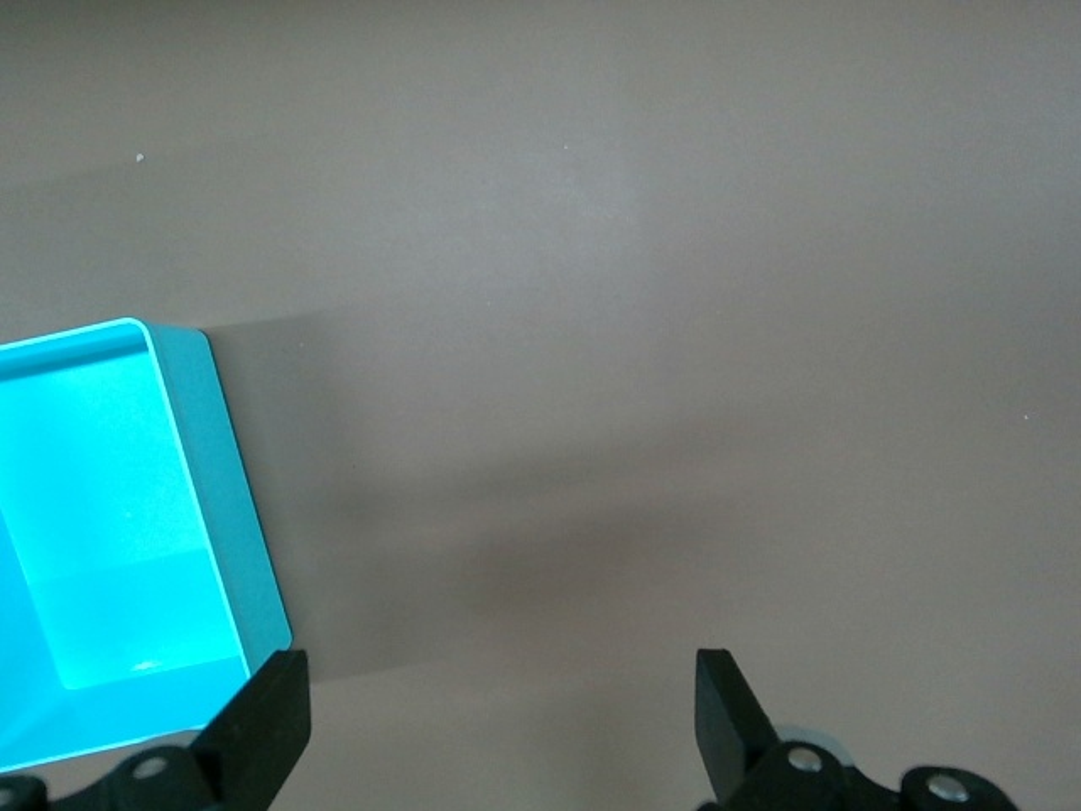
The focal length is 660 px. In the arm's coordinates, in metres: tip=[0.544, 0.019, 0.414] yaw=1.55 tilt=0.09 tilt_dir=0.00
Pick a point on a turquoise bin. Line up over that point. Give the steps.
Turquoise bin: pixel (222, 490)
Going straight down, the gripper lands at: (533, 401)
Gap right in the image ~ -0.254 m
Gap up in the image ~ -0.060 m
Image right, in the arm's axes = (cos(yaw), sin(yaw)) = (cos(1.55), sin(1.55)) = (0.021, 1.000)
Image up, in the arm's axes = (-sin(yaw), cos(yaw)) = (-1.000, 0.021)
Move = gap right * image right + gap up * image up = -0.254 * (0.021, 1.000) + (-0.060) * (-1.000, 0.021) = (0.055, -0.255) m
Goal = tip + move = (0.544, 0.019) + (0.055, -0.255) = (0.599, -0.236) m
Length of the move = sqrt(0.055**2 + (-0.255)**2) = 0.261 m
Lined up to begin with (within 0.02 m)? 0.261 >= 0.02, so no
